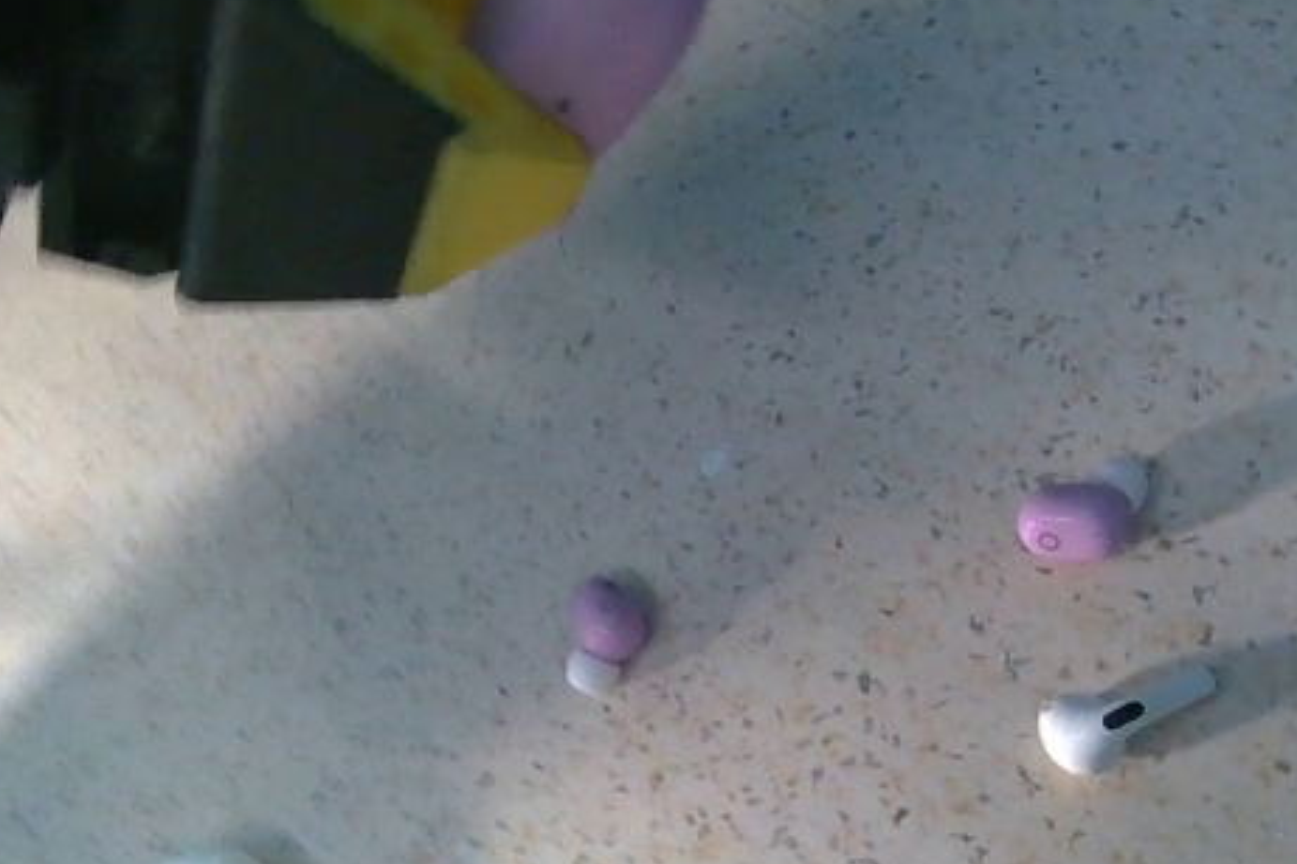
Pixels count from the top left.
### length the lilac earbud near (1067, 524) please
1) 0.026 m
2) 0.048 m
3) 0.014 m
1

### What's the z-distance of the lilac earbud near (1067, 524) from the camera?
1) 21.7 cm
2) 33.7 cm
1

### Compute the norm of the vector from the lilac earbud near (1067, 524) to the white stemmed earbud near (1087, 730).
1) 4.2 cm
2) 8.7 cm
1

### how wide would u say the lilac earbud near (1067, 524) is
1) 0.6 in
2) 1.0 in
1

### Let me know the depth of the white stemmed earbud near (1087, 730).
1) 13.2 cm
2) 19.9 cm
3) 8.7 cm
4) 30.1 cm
2

